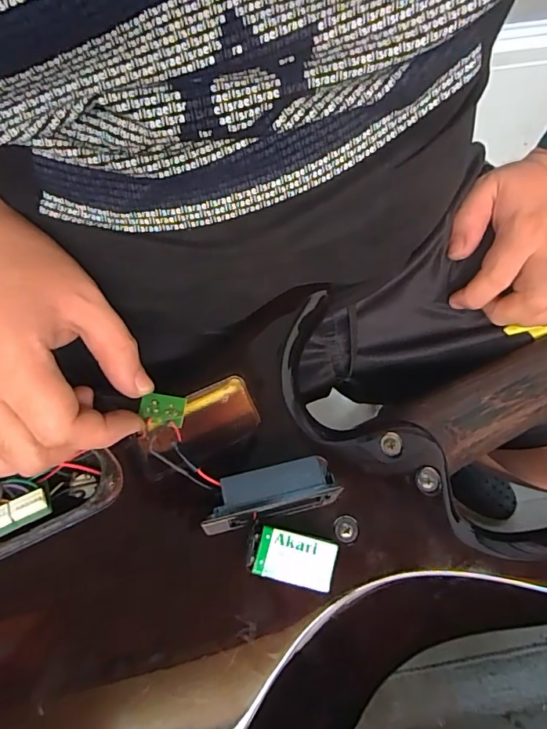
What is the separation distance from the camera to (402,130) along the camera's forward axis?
249mm

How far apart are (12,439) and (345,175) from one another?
8.65 inches

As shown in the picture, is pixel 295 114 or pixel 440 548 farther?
pixel 440 548

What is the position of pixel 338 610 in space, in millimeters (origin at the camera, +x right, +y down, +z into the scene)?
(38, 144, 277)

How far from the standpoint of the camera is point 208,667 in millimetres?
261

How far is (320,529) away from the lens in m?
0.283

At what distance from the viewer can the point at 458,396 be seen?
349mm

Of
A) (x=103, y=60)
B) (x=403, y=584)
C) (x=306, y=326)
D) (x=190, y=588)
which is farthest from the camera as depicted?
(x=190, y=588)

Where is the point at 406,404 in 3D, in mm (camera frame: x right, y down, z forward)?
(100, 30, 356)

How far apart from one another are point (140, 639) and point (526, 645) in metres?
0.696

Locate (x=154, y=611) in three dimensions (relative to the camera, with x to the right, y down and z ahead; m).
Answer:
(-0.115, 0.239, 0.458)

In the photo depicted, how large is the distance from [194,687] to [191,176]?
10.57 inches

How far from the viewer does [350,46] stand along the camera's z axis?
202 millimetres

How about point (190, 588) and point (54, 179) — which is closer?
point (54, 179)

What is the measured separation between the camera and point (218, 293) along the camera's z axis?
0.289m

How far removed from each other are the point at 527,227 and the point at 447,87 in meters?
0.152

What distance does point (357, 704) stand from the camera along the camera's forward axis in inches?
10.88

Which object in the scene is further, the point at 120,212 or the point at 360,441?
the point at 360,441

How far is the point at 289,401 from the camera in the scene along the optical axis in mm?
307

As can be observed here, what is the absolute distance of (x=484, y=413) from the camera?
1.126 feet

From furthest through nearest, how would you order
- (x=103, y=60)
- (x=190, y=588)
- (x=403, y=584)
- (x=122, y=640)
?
1. (x=190, y=588)
2. (x=122, y=640)
3. (x=403, y=584)
4. (x=103, y=60)

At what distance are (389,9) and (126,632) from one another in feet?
1.640

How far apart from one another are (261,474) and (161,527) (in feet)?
0.975
